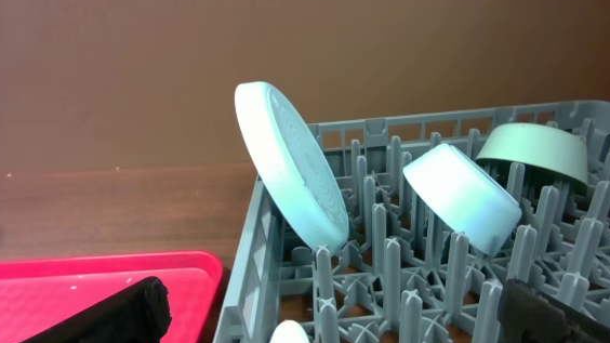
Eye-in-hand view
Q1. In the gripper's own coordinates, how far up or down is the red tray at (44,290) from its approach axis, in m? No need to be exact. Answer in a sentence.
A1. It's 0.20 m down in the gripper's frame.

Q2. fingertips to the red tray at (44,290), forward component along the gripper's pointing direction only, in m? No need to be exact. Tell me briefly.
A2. 0.21 m along the approach axis.

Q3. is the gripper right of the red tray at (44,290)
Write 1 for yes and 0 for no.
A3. 1

